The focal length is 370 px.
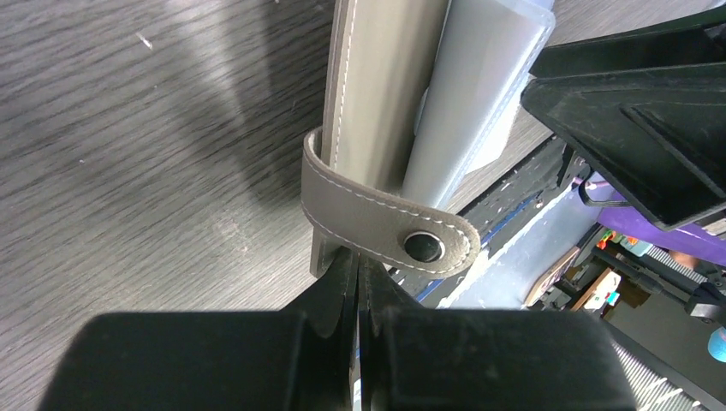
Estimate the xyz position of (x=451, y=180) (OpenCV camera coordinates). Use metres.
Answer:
(0.031, -0.009, 0.127)

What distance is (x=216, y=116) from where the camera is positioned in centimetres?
10.5

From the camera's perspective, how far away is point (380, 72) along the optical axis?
104 mm

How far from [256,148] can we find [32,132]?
0.180 ft

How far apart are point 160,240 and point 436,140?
93 mm

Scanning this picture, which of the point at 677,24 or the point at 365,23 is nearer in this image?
the point at 365,23

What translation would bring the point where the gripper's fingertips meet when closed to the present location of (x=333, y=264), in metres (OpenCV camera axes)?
(-0.006, 0.000, -0.029)

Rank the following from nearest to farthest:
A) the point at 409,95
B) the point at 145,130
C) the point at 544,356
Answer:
the point at 544,356 < the point at 145,130 < the point at 409,95

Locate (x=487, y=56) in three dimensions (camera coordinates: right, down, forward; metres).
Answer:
(0.035, -0.042, 0.103)

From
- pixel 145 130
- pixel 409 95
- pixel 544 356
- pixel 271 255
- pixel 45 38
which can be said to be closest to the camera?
pixel 544 356

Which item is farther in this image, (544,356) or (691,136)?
(691,136)

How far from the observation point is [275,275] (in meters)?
0.16

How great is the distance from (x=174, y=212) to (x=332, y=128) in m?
0.06

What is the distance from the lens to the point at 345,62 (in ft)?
0.31

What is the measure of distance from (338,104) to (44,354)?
116mm

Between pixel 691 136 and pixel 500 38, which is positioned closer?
pixel 500 38

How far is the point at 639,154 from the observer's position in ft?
0.48

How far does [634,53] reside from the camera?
162 mm

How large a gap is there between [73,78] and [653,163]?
19.2 centimetres

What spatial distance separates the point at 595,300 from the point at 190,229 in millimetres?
3246

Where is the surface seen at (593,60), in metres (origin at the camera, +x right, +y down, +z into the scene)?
(0.107, -0.068, 0.170)

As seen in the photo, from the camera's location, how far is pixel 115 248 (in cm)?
10.7

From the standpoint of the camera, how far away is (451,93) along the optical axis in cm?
11.1

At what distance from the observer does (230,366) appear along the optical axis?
1.22 inches

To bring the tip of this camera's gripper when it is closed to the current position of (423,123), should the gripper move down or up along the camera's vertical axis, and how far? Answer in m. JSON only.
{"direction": "up", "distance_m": 0.046}

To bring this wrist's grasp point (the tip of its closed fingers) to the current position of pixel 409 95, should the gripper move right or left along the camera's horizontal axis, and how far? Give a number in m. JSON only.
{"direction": "right", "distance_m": 0.018}

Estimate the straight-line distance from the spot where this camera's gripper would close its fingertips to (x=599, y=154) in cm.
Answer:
11.1
